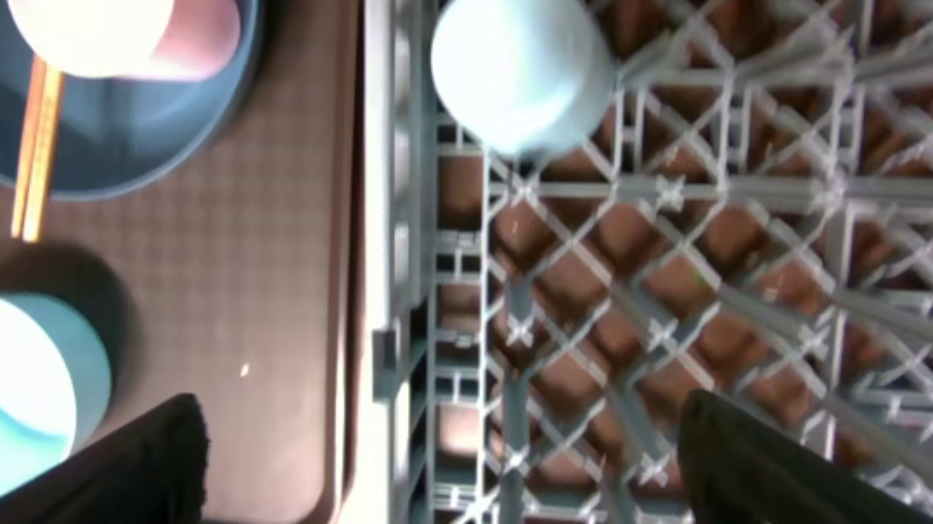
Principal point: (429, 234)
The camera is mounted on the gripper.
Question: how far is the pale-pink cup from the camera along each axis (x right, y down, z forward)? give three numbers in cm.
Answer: (-12.5, -9.2, 22.9)

